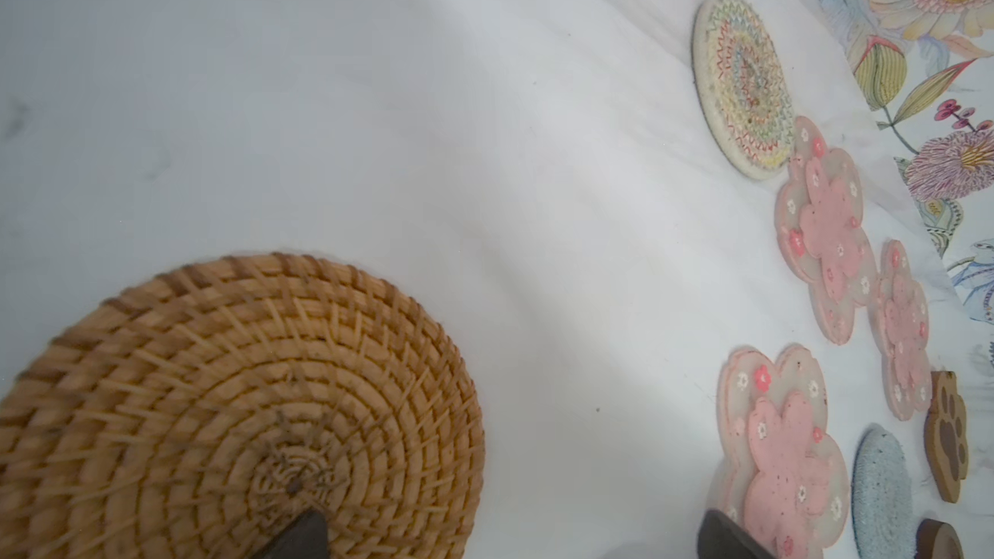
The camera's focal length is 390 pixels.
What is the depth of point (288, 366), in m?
0.099
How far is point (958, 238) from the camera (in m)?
0.483
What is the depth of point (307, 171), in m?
0.108
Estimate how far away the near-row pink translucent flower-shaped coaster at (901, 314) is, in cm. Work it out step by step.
Physical size ≈ 15.5 cm
Edges: (896, 240), (904, 420)
Size in pixels = √((904 - 896)² + (420 - 240)²) = 180 px
Depth = focal length · physical size / size in pixels = 390 · 15.5 / 180 = 33.6 cm
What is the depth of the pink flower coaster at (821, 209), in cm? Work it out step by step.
Physical size ≈ 15.8 cm
Edges: (801, 116), (843, 343)
Size in pixels = √((843 - 801)² + (343 - 116)²) = 231 px
Depth = focal length · physical size / size in pixels = 390 · 15.8 / 231 = 26.7 cm
